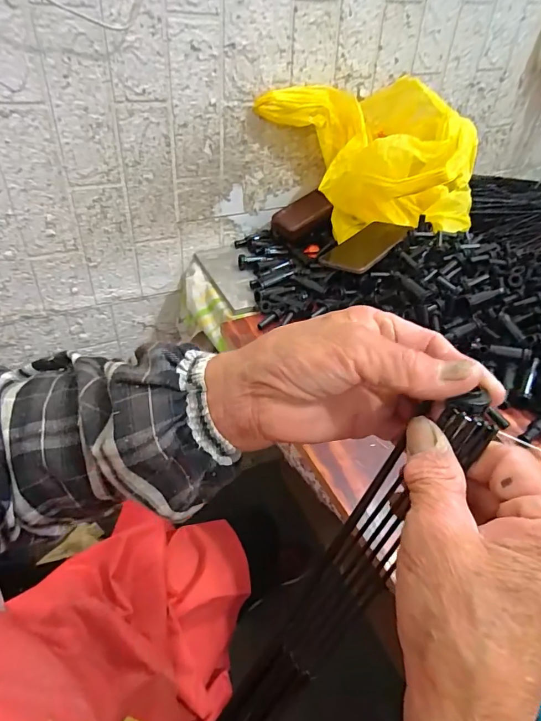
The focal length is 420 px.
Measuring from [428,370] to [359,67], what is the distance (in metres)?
0.684

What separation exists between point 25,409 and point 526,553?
26.9 centimetres

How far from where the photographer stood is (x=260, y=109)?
638mm

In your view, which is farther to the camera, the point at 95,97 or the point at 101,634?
the point at 95,97

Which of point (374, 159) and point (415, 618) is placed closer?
point (415, 618)

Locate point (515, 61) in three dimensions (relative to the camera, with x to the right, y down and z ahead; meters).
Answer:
(0.468, -0.573, 0.810)

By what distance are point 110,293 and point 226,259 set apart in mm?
212

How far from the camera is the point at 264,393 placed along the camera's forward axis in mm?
219

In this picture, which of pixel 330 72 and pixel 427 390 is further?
pixel 330 72

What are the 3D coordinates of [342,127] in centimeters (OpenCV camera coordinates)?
(11.5, -37.3, 67.9)

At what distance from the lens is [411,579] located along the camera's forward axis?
0.525 ft

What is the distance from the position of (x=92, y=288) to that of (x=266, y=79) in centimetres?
43.2

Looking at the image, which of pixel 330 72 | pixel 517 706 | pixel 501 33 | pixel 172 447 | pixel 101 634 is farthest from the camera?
pixel 501 33

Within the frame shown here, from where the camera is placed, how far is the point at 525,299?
56.8cm

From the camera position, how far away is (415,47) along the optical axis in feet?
2.299

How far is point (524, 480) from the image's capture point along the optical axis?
6.78 inches

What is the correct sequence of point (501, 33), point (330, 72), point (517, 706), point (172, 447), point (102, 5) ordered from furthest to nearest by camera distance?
point (501, 33)
point (330, 72)
point (102, 5)
point (172, 447)
point (517, 706)

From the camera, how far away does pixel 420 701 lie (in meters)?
0.149

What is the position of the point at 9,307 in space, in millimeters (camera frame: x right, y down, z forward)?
(-419, -85, 680)

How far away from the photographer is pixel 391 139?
21.54 inches

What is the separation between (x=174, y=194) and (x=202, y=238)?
0.313ft

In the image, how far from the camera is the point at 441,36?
2.326 ft

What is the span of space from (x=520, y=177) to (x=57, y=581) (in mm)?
1239
